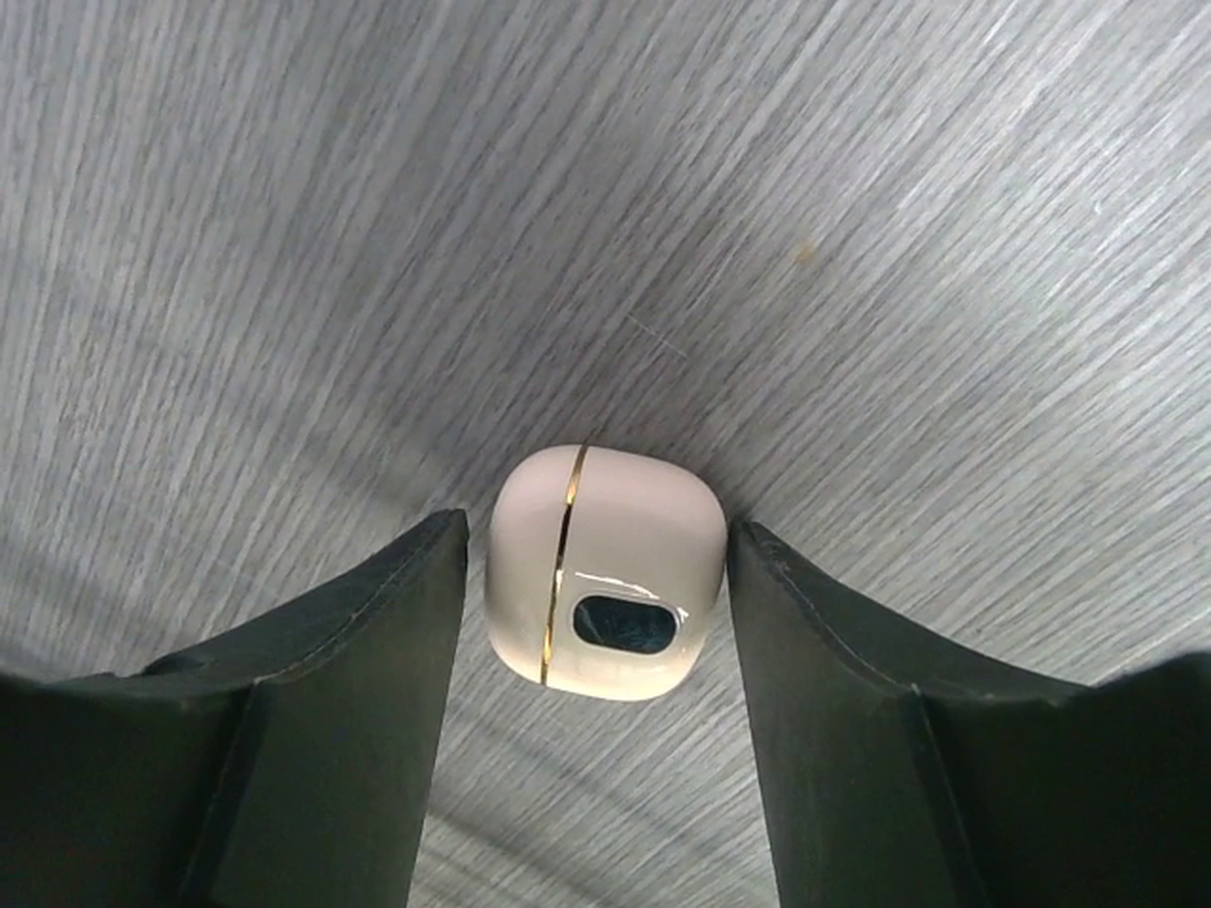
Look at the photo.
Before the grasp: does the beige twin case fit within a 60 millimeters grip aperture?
yep

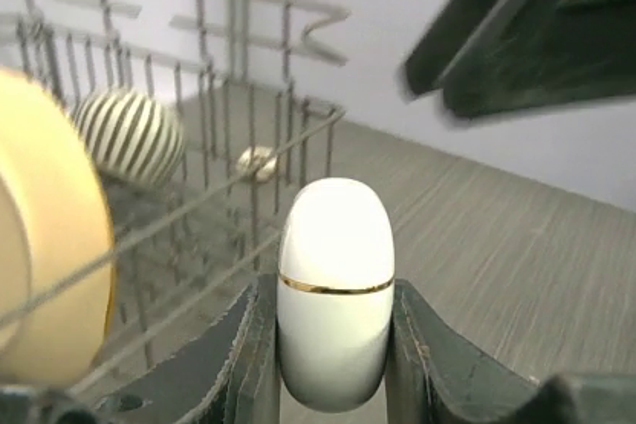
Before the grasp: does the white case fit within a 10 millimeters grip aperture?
nope

